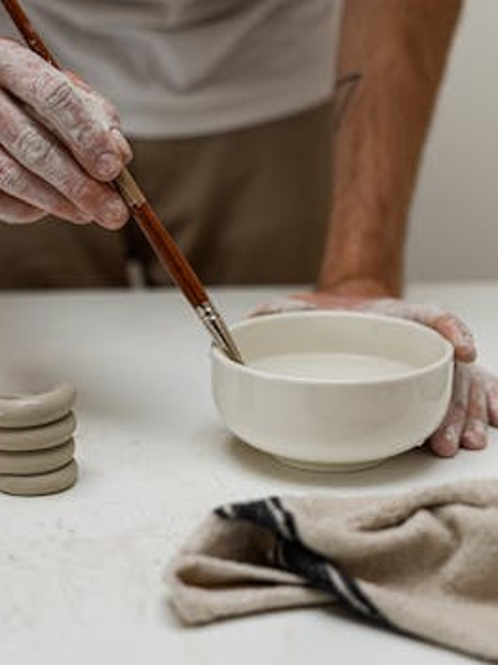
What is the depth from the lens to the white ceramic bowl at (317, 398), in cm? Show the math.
Edge pixels: (212, 388), (453, 388)
Physical size across the line of sight ≈ 16.4 cm
Size in the image = 453 - 212 = 241 px
Focal length ≈ 1060 px
Distance from the camera = focal length × physical size / size in the image = 1060 × 16.4 / 241 = 72.1 cm
